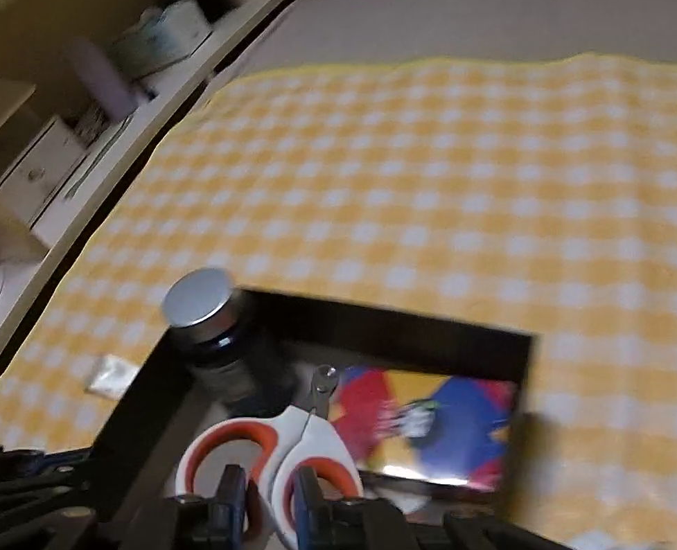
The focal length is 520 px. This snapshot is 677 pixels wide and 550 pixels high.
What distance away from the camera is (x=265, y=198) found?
18.38 inches

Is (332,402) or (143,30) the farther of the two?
(143,30)

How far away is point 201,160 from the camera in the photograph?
0.548m

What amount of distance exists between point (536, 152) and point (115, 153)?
49.3 cm

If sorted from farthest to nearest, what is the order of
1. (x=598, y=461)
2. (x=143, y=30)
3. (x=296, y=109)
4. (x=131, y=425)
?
(x=143, y=30), (x=296, y=109), (x=131, y=425), (x=598, y=461)

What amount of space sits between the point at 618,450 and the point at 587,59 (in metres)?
0.394

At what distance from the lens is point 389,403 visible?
10.32 inches

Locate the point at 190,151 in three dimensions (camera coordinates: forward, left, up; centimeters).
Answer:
(56.5, 16.6, 14.6)

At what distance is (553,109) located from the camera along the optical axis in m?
0.431

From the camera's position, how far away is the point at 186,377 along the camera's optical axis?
11.79 inches

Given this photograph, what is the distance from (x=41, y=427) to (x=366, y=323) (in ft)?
0.944

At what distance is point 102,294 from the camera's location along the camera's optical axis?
44.6 centimetres

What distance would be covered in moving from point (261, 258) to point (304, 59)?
363 millimetres

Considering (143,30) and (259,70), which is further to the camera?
(143,30)

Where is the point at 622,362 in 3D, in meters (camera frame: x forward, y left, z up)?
(0.262, -0.166, -0.044)

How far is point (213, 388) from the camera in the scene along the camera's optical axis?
0.275 m

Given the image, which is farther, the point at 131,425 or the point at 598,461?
the point at 131,425

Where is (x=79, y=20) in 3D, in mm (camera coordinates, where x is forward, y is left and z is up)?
(754, 437, 476)

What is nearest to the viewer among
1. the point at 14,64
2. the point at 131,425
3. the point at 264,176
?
the point at 131,425

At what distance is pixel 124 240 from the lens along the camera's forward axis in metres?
0.494

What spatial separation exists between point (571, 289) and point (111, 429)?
29.0 cm

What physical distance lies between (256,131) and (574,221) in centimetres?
35.0

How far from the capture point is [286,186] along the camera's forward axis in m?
0.470
